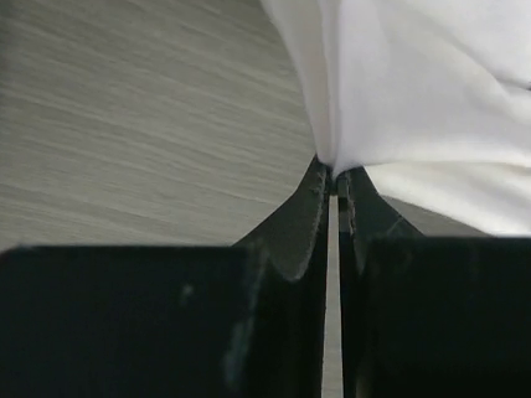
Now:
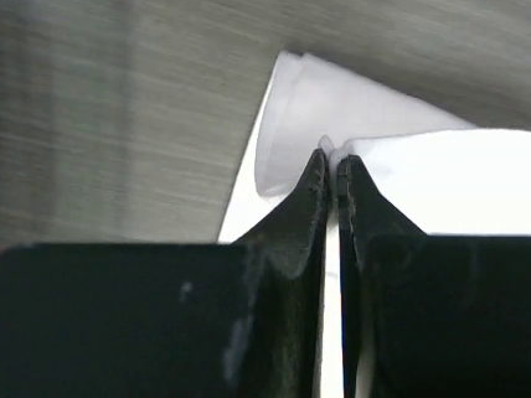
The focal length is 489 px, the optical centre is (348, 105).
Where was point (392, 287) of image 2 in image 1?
on the gripper
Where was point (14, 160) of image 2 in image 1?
out of view
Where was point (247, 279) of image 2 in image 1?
on the gripper
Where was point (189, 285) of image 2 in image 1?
on the gripper
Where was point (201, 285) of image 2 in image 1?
on the gripper
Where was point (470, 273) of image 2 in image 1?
on the gripper
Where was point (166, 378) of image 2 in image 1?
on the gripper
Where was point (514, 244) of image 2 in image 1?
on the gripper
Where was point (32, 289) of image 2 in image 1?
on the gripper
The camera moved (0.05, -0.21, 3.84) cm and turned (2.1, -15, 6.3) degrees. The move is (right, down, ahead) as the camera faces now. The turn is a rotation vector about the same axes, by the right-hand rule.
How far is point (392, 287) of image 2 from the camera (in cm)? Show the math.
Match in image 1: it moves with the camera, so can't triangulate
Depth by eye ≈ 3.8 cm
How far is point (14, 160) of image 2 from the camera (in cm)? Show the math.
Match in image 1: out of view, so can't triangulate
Depth by eye ≈ 20.3 cm
